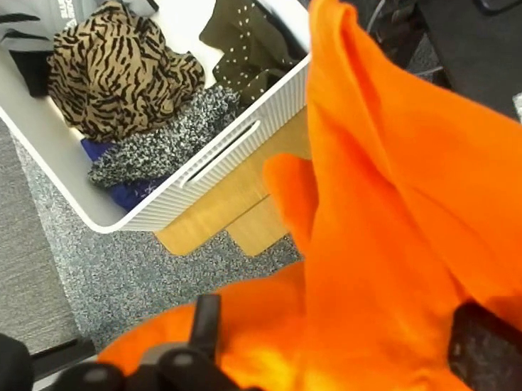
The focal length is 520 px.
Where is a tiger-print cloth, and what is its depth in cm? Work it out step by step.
Location: (123, 82)
Endpoints: (68, 123), (159, 29)
Apparent size = √((159 - 68)² + (123 - 29)²) = 131 px
Real size ≈ 16.9 cm
Depth = focal length · real size / apparent size = 520 · 16.9 / 131 = 67.1 cm
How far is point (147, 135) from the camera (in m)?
0.631
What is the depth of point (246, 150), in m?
0.598
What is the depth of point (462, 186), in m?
0.153
